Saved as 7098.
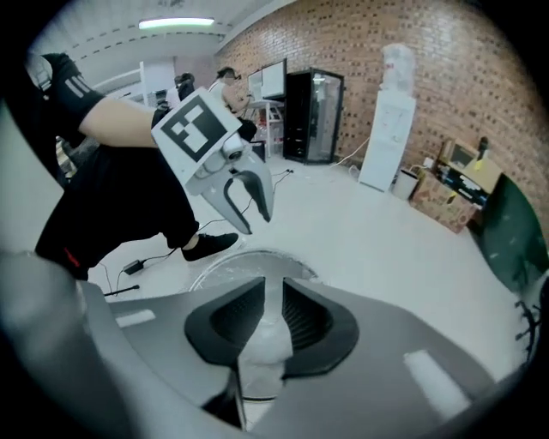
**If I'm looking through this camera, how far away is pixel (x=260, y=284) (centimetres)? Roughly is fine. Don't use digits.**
ten centimetres

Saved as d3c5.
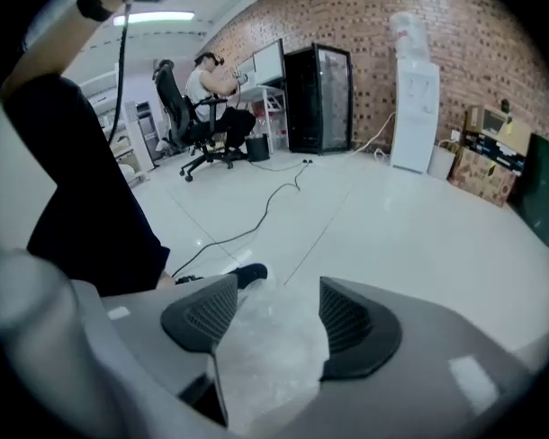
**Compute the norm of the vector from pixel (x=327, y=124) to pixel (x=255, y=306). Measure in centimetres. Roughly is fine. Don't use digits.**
one hundred forty-six centimetres

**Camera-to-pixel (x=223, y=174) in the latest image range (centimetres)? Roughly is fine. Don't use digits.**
one hundred nine centimetres

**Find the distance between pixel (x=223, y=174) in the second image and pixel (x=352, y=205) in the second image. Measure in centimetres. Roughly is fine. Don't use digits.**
one hundred two centimetres

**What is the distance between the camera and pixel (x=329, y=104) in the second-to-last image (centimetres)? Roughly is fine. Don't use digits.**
one hundred nine centimetres

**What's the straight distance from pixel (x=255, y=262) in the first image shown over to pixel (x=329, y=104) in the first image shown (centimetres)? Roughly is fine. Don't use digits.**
one hundred sixty-six centimetres

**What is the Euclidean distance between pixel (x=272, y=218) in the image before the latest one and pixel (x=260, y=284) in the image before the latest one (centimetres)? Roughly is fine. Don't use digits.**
sixty-seven centimetres

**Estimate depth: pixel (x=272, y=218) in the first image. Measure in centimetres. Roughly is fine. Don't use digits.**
seventy-six centimetres

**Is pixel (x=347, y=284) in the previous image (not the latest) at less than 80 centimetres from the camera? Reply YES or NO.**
YES

